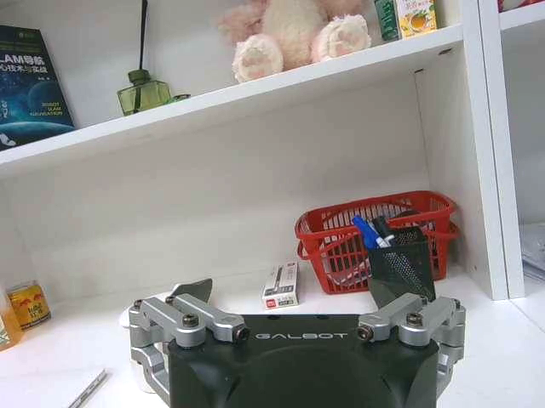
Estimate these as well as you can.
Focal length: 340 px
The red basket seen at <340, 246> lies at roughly 19.8 inches from the camera.
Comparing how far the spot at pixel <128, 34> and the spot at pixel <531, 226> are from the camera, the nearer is the spot at pixel <531, 226>.
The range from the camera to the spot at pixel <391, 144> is 24.6 inches.
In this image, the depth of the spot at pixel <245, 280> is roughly 27.1 inches.
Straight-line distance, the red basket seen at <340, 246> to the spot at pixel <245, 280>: 10.2 inches.
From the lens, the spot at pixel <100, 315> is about 26.7 inches away.
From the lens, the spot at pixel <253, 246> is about 28.0 inches away.
